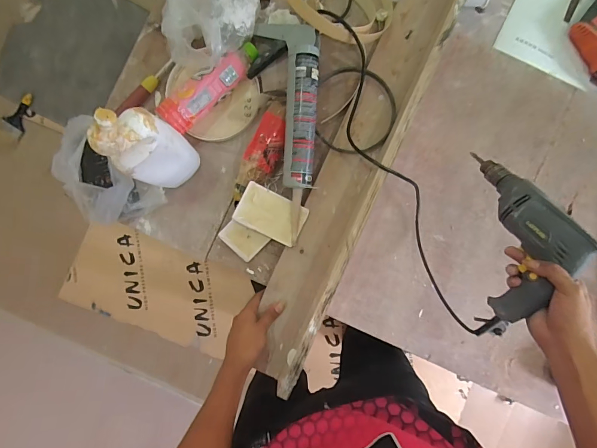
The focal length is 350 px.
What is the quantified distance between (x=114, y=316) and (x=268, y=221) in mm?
1114

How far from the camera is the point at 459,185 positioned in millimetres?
691

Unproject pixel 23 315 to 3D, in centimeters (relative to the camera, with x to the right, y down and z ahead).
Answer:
(-114.7, 38.1, 147.0)

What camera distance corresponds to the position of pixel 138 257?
4.699ft

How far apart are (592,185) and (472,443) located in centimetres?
56.5

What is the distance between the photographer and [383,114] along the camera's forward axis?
0.656 meters

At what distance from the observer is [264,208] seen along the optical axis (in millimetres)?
636

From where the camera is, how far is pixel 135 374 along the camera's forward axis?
1379 mm

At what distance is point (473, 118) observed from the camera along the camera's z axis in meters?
0.691

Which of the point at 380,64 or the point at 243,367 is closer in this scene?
the point at 243,367

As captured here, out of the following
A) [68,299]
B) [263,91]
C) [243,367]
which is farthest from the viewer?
[68,299]

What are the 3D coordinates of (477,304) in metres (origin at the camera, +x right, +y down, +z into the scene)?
(0.340, 0.153, 0.670)

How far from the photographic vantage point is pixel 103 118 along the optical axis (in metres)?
0.410

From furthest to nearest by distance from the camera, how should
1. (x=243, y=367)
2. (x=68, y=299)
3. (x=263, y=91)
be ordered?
(x=68, y=299) > (x=263, y=91) > (x=243, y=367)

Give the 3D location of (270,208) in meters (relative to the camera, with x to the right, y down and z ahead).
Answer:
(-0.051, -0.029, 0.635)

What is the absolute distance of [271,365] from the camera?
25.31 inches

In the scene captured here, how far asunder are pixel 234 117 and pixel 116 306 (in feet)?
3.621

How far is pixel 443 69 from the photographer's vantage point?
680 mm

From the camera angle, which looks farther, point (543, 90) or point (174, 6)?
point (543, 90)

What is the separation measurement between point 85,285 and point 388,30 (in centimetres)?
140.9

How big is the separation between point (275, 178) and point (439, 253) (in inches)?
13.75

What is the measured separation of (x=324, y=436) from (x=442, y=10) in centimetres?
75.1

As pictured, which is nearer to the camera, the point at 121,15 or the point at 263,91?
the point at 263,91
